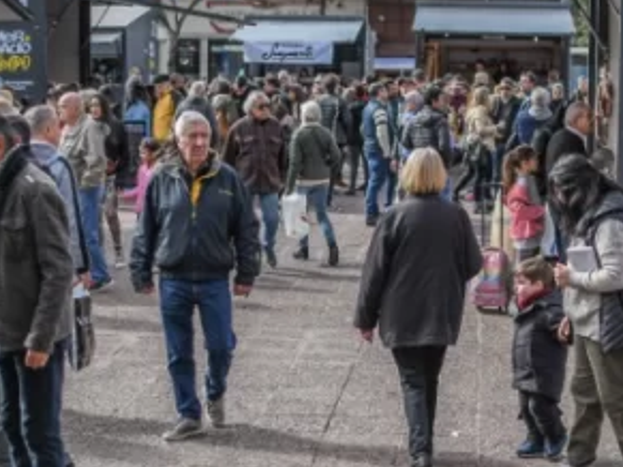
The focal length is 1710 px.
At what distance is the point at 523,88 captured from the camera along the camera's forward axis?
2439 centimetres

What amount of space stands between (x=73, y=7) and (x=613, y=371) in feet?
73.4

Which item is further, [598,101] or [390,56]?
[390,56]

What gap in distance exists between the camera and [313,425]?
9402 mm

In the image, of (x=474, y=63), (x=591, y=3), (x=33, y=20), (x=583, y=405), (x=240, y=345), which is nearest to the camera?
(x=583, y=405)

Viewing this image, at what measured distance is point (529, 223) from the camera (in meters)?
12.8

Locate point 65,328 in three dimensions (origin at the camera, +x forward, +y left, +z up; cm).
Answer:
(685, 98, -38)

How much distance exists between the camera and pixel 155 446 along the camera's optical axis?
8.84 m

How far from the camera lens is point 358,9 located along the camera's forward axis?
232ft

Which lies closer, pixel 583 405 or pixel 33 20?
pixel 583 405

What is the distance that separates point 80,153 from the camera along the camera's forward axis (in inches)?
592

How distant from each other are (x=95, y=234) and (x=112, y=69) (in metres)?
26.7

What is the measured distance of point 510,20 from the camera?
50.8 meters

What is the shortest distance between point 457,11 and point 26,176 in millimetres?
45723

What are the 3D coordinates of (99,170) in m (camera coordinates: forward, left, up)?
(15.16, 1.88, 0.56)

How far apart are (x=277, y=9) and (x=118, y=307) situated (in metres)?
47.5

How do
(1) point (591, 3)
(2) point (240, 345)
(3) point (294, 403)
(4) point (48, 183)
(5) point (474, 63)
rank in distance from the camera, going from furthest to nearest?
(5) point (474, 63) → (1) point (591, 3) → (2) point (240, 345) → (3) point (294, 403) → (4) point (48, 183)

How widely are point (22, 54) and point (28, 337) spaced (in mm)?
18909

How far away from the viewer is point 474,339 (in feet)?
40.6

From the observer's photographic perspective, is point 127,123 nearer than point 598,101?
No

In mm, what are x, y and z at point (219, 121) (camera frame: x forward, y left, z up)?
(18626, 1004, 1226)

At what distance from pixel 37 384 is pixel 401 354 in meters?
2.02

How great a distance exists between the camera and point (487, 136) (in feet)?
69.4
